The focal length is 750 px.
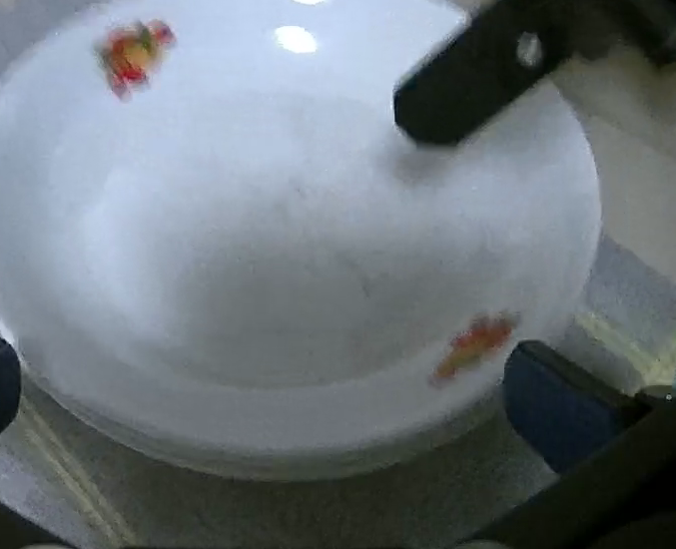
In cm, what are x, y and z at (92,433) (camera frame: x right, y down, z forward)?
(-6.6, 4.5, 19.2)

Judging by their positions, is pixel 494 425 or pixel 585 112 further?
pixel 585 112

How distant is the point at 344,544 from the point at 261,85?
13.1cm

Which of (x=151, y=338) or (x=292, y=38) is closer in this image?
(x=151, y=338)

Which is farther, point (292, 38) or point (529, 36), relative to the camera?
point (292, 38)

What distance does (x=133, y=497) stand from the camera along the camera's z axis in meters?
0.18

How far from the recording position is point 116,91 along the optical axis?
0.20 meters

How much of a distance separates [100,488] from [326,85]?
13.2 centimetres

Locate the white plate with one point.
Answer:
(273, 219)

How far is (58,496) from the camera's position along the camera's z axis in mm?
179

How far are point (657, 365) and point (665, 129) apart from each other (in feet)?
0.38

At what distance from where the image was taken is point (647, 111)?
288mm

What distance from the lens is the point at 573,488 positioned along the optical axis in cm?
7.7

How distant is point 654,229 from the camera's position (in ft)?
0.81

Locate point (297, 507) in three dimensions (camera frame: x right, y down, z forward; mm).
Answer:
(-10, 60, 185)

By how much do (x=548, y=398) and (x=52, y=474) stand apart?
13.0cm

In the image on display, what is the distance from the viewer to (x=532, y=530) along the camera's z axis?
7.0cm

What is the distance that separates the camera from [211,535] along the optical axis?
7.02 inches
